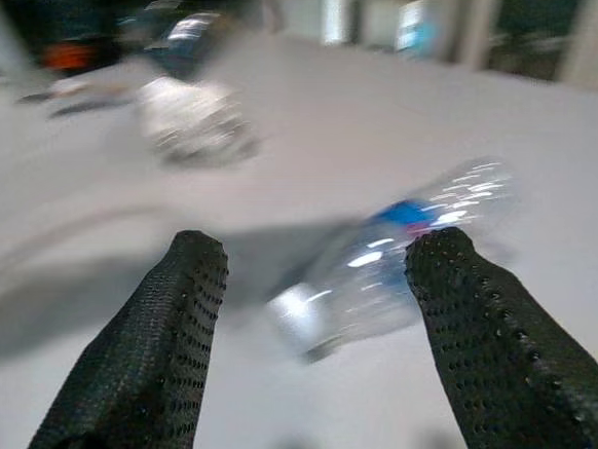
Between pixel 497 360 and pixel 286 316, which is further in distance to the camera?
pixel 286 316

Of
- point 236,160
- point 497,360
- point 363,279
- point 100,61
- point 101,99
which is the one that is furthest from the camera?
point 100,61

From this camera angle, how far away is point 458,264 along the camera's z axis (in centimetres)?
8.3

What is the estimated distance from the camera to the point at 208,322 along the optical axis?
0.090 meters

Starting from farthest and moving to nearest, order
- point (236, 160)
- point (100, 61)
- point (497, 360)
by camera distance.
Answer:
point (100, 61) → point (236, 160) → point (497, 360)

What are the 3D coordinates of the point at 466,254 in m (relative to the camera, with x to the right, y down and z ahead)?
(0.035, 0.006, 0.086)

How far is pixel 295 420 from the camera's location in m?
0.180

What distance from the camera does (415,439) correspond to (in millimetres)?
170

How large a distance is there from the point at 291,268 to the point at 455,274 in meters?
0.178

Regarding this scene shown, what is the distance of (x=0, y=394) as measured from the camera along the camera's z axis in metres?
0.196

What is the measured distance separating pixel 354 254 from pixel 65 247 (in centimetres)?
20.6

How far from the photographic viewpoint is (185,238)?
0.309ft

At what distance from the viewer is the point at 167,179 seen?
1.178 ft

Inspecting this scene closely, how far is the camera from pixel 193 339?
7.7 cm

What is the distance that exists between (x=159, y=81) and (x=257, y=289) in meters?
0.236

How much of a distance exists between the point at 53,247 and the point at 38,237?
20 mm

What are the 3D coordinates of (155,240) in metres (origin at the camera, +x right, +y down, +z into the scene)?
(-0.100, 0.011, 0.288)

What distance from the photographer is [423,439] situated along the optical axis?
17.0cm

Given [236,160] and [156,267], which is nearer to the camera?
[156,267]

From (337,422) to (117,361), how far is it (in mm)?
141

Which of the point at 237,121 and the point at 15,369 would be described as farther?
the point at 237,121

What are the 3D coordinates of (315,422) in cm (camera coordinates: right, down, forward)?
(0.7, 8.4, 17.9)

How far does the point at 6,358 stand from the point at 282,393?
0.145m
